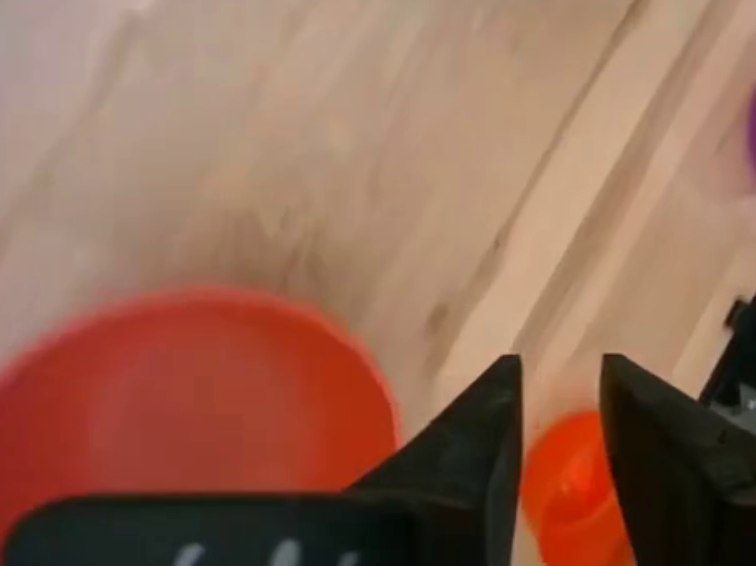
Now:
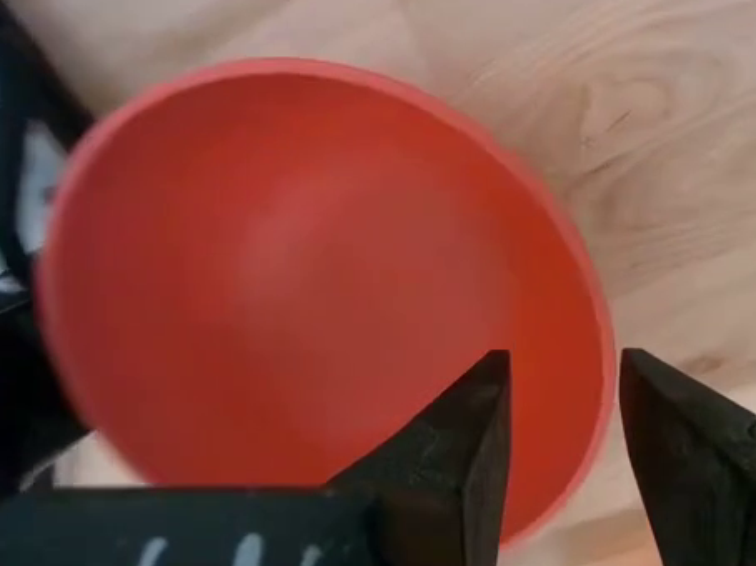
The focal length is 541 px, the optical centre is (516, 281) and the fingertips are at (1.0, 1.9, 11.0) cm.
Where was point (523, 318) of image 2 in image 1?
[313, 368]
